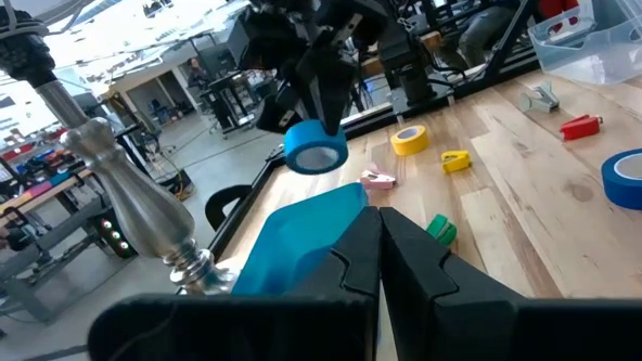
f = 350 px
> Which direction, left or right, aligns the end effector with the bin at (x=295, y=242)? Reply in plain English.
To line up with the bin at (x=295, y=242), the gripper must shift left.
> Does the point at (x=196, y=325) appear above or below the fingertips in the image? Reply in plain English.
In the image, the point at (x=196, y=325) is below the fingertips.
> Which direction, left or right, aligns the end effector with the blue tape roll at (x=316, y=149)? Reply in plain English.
To line up with the blue tape roll at (x=316, y=149), the gripper must shift left.
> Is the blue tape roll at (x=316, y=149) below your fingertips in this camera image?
No.
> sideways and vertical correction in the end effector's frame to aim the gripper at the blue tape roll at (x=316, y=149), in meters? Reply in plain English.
The in-plane displacement from the gripper axis to the blue tape roll at (x=316, y=149) amounts to 0.043 meters left and 0.040 meters down.
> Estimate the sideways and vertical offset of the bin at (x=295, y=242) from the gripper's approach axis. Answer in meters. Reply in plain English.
Aligning the claw with the bin at (x=295, y=242) in gripper coordinates takes 0.083 meters left and 0.193 meters down.
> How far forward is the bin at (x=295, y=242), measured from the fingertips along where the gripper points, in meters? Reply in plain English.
Measured along the approach axis, the fingertips are short of the bin at (x=295, y=242) by 0.306 meters.
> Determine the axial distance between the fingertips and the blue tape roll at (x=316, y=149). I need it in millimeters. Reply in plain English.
The forward distance from the fingertips along the tool axis to the blue tape roll at (x=316, y=149) is 221 millimeters.
